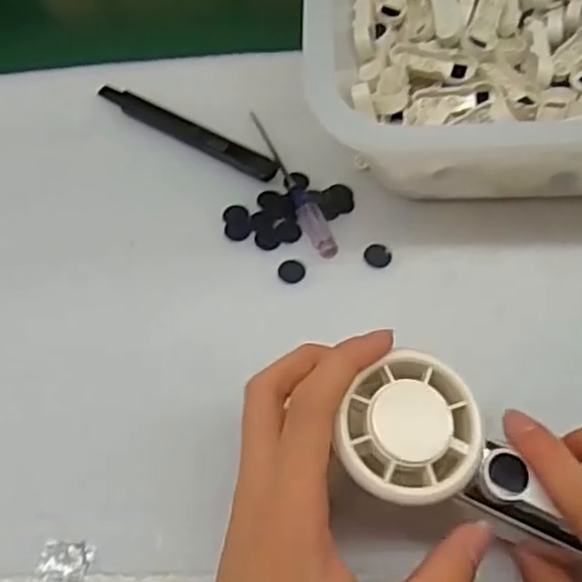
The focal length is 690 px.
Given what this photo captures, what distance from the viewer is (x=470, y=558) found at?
241mm

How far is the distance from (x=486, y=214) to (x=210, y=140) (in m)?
0.169

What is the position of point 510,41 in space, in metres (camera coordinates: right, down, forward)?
(0.131, -0.149, 0.405)

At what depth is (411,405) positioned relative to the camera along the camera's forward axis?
0.846ft

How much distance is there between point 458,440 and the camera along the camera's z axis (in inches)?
10.01

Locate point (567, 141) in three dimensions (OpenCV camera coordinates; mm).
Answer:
(139, -75, 344)

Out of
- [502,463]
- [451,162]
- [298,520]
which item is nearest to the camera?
[298,520]

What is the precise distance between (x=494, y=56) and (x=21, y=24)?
822 mm

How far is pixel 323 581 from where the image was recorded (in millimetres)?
233

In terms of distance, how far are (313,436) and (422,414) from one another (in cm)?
4.2

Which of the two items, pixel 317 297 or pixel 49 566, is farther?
pixel 317 297

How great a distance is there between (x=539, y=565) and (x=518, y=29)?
0.986 feet

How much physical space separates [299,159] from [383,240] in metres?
0.076

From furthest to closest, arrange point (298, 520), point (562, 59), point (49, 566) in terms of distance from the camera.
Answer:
point (562, 59) → point (49, 566) → point (298, 520)

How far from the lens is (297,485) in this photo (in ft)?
0.798

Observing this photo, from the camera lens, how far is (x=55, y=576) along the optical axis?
301 mm

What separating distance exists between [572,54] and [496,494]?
268mm

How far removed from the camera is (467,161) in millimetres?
354

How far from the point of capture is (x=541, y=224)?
0.386m

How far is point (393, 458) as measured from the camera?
0.821ft

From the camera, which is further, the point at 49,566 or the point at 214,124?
the point at 214,124

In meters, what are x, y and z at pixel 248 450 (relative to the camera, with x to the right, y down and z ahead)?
(-0.016, 0.060, 0.264)
